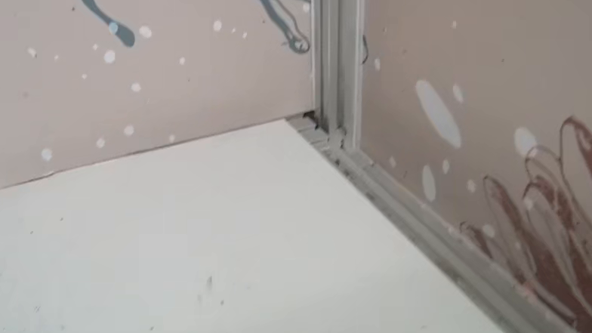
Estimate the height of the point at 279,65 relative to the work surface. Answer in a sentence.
It's 0.040 m up.
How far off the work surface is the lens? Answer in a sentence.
The camera is at 0.219 m.
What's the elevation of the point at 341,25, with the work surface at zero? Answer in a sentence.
Its height is 0.076 m.
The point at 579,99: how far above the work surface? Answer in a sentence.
It's 0.094 m up.
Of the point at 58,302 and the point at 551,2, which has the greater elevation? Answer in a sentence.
The point at 551,2 is higher.
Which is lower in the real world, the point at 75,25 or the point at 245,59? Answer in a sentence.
The point at 245,59 is lower.
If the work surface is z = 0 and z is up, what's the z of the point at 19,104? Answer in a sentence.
Its height is 0.050 m.
